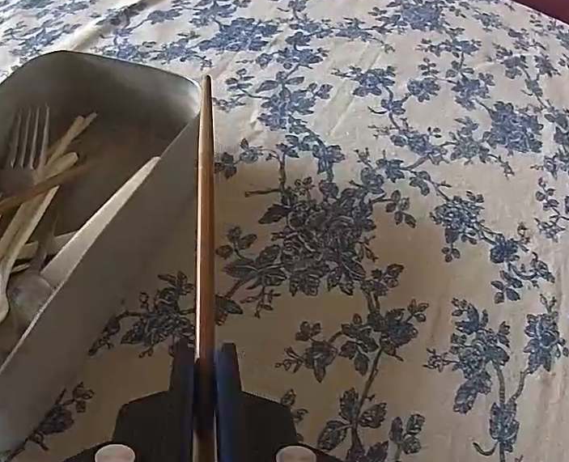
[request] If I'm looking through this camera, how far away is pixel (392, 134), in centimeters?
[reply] 32.9cm.
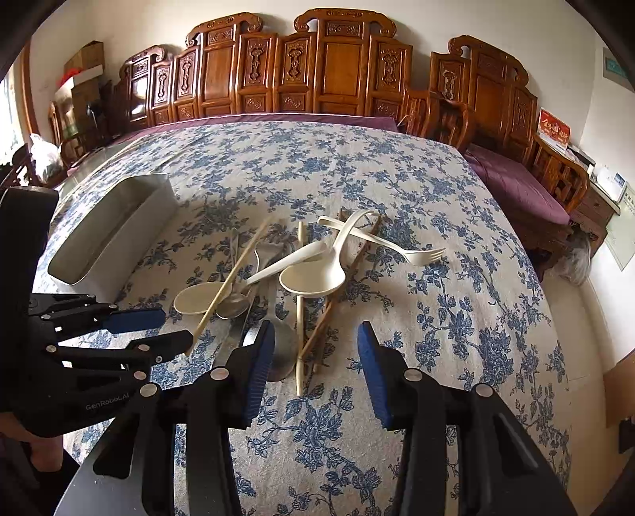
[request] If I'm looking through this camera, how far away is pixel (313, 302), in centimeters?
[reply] 22.2cm.
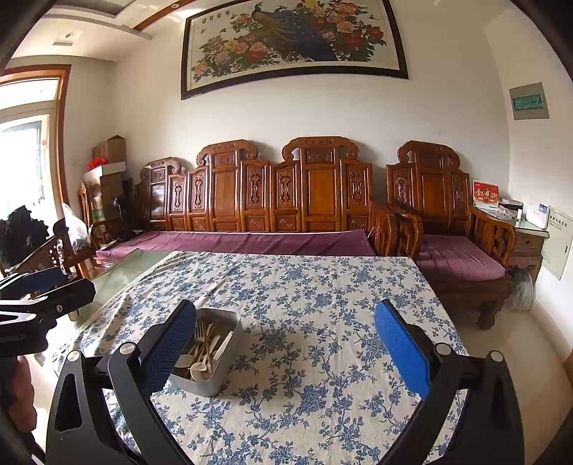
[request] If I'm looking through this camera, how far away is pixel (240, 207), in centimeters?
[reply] 157.7cm.
